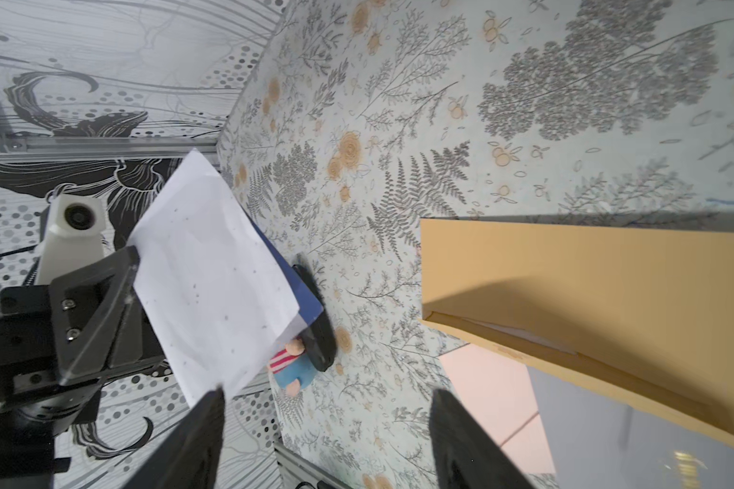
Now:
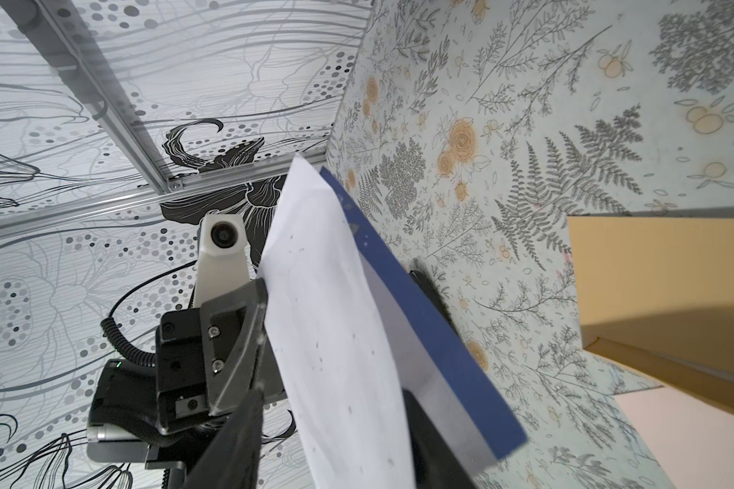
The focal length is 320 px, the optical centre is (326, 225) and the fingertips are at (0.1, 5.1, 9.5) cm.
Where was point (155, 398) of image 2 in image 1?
out of view
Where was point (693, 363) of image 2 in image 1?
[485, 322]
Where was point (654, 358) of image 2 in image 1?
[463, 322]
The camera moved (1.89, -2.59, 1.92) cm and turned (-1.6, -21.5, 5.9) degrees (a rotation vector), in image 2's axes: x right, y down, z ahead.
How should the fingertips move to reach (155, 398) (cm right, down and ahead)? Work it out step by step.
In image 1: out of view, so can't triangulate
Depth by eye: about 24.5 cm
Right of the camera: about -13.1 cm
Down from the camera: about 12.4 cm
Offset = (right, down, depth) - fingertips = (-13.1, 12.4, 24.5) - (0.1, 5.1, 9.5) = (-13.2, 7.3, 15.0) cm
Between the fingers? no
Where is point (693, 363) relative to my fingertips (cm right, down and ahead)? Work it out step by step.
In image 1: (485, 322)
Lens distortion: small
With the camera's turn undone = (485, 322) rotated by (1.6, 21.5, -5.9) degrees = (691, 314)
Parallax in y = 314 - 363 = -49 px
Pixels from centre = 314 - 225 = 89 px
Depth = (focal length * move down - pixels from centre * move ahead) / parallax = (320 * (-2.59) - 89 * 1.92) / (-49) = (-828.8 - 170.88) / (-49) = -999.68 / (-49) = 20.4 cm
Right of the camera: about 23.5 cm
Down from the camera: about 8.2 cm
Offset = (right, down, depth) - fingertips = (23.5, 8.2, 20.4) - (0.1, 5.1, 9.5) = (23.4, 3.1, 10.9) cm
Between the fingers? no
